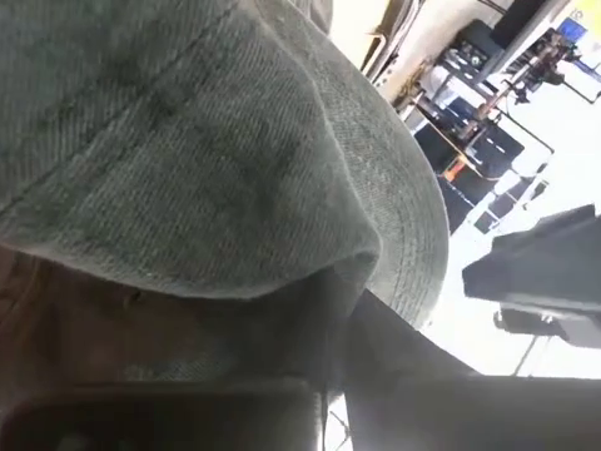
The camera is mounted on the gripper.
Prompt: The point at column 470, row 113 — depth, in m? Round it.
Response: The camera is 4.28 meters from the point at column 470, row 113.

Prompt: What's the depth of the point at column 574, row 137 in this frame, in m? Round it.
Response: Close to 4.23 meters.

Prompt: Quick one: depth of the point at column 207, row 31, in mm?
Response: 79 millimeters or so.

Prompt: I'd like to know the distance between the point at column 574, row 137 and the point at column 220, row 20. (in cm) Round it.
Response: The distance is about 510 centimeters.

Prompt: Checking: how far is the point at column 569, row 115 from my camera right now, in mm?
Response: The depth is 4257 millimeters.

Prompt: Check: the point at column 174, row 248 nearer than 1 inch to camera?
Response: nope

